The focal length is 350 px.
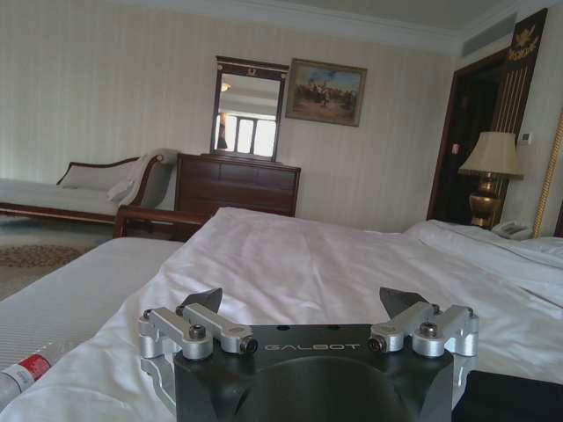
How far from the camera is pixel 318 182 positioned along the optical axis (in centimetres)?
382.3

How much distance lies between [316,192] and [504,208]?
1784 mm

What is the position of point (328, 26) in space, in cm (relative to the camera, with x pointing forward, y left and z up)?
(357.8, -47.3, 196.3)

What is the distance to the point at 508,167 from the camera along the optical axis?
2429 millimetres

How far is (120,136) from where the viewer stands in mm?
3601

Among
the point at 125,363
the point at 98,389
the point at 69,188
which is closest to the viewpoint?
the point at 98,389

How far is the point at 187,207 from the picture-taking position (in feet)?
10.870

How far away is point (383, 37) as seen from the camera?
3629mm

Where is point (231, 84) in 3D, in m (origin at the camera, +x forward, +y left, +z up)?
(3.564, 0.526, 1.350)

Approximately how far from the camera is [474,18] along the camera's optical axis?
3.289 meters

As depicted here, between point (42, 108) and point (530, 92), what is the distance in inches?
173.90

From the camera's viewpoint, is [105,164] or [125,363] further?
[105,164]

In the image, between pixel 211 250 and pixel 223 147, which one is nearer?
pixel 211 250

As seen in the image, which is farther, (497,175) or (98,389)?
(497,175)

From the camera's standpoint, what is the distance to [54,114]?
3.526 m

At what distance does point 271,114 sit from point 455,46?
6.919ft

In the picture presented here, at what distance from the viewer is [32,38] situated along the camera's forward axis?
3408 millimetres

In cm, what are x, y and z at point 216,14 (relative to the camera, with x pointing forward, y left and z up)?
(348.7, 66.8, 204.0)

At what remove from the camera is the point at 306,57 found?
361.4 centimetres

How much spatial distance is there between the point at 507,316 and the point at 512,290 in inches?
11.08

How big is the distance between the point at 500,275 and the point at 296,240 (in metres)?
0.711

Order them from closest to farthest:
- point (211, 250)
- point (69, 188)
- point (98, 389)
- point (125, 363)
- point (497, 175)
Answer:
point (98, 389)
point (125, 363)
point (211, 250)
point (497, 175)
point (69, 188)

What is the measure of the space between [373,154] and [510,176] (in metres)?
1.534
